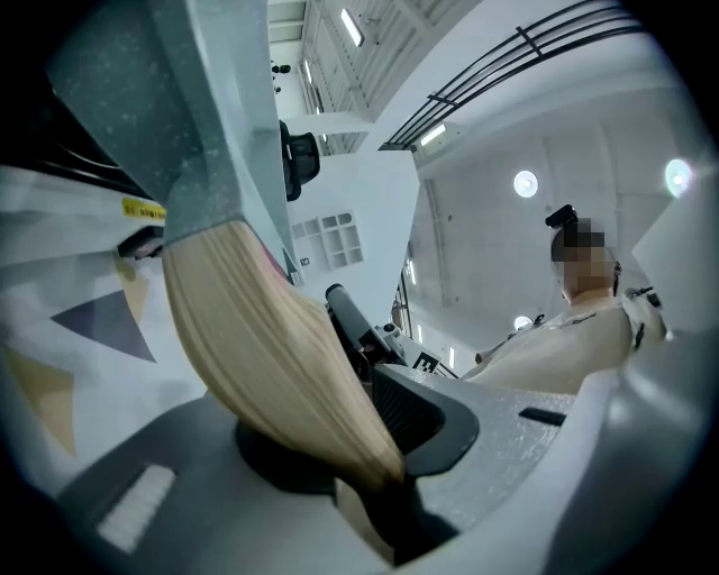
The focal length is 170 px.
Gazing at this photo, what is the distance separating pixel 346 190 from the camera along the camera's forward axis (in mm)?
2860

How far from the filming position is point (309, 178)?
88.8 centimetres

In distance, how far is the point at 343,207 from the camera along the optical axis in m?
2.898

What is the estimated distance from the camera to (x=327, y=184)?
107.27 inches

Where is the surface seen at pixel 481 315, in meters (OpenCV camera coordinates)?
(4.135, 1.006, 4.952)

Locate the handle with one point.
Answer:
(270,336)

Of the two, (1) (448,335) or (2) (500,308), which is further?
(1) (448,335)

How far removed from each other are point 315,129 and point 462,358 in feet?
26.270

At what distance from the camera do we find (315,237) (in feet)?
9.309

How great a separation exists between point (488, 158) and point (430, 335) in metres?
7.193

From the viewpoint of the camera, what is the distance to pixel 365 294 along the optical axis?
11.904ft

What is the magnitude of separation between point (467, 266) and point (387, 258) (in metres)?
3.459

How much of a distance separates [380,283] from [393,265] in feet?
1.638

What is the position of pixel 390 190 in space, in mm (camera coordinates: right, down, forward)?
(652, -1954, 3189)

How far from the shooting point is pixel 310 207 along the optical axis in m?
2.687

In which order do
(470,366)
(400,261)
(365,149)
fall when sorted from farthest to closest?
1. (470,366)
2. (400,261)
3. (365,149)

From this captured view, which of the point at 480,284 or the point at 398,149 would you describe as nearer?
the point at 398,149

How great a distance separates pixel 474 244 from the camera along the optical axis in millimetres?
4654
